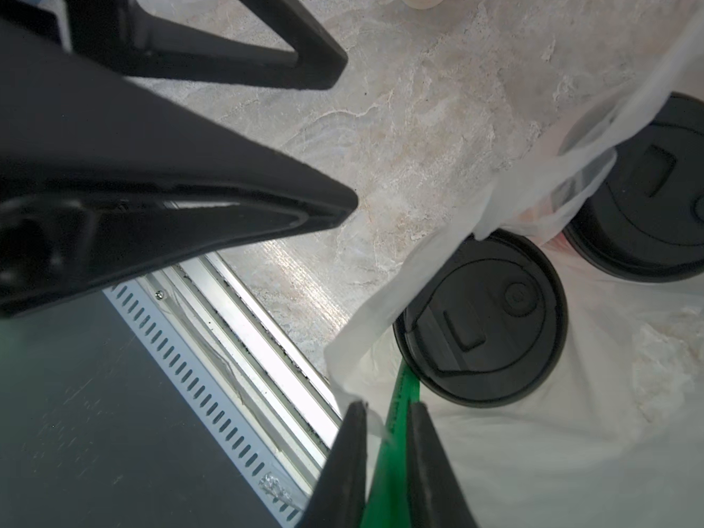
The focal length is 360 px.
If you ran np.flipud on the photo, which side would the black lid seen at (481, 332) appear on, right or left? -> right
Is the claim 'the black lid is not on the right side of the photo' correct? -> no
